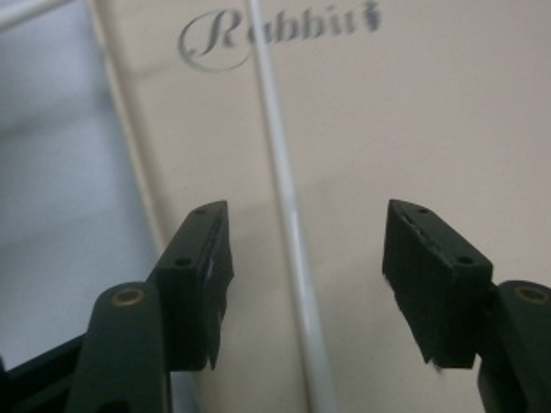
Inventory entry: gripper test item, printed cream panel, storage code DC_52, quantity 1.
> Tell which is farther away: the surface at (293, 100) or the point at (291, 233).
the surface at (293, 100)
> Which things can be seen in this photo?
Two dark gripper jaws, a thin white rod, and a cream surface printed with the word Rabbit are in view, with a bluish-grey area at the left.
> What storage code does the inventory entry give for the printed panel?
DC_52
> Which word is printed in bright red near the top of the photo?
The word is Rabbit, but it's grey, not red.
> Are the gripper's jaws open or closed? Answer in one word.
Open
